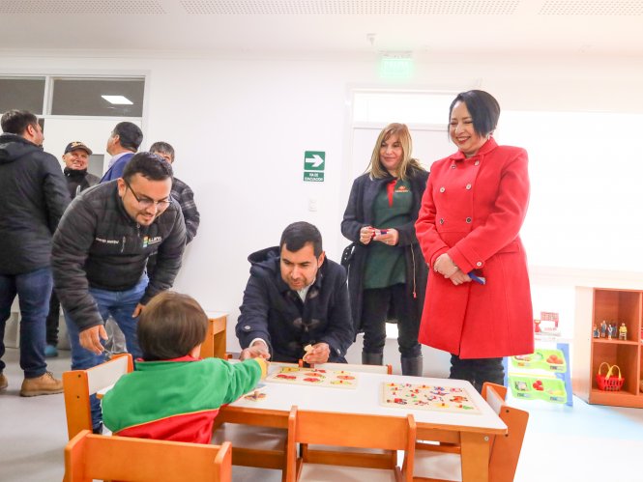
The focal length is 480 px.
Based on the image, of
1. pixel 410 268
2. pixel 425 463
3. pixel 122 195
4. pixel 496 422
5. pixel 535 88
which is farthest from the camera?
pixel 535 88

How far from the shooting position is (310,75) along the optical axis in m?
4.25

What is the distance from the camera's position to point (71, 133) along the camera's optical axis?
4468mm

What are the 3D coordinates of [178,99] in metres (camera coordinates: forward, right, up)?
(4.36, -1.29, 1.28)

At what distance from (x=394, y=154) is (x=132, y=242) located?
1352 mm

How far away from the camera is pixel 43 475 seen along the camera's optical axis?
1.91m

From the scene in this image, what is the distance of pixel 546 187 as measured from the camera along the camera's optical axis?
4093 millimetres

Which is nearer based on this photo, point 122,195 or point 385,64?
point 122,195

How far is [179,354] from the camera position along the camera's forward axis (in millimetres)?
1211

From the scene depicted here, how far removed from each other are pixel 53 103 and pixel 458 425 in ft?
15.8

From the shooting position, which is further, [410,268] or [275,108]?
[275,108]

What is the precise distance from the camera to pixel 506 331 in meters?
1.73

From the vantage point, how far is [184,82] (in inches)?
172

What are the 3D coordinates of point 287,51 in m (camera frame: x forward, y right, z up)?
(4.23, -0.30, 1.65)

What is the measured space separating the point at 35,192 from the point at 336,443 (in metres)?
2.50

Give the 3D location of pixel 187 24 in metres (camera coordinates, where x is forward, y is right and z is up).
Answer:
(3.83, -1.06, 1.72)

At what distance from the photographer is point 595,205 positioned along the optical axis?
4.04 metres

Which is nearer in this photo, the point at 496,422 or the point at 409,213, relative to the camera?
the point at 496,422

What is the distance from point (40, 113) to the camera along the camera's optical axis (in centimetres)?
453

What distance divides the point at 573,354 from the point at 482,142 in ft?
8.19

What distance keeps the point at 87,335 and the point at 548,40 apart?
379 cm

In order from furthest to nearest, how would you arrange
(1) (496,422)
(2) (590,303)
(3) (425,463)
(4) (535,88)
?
(4) (535,88) → (2) (590,303) → (3) (425,463) → (1) (496,422)

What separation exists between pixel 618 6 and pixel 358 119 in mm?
2000
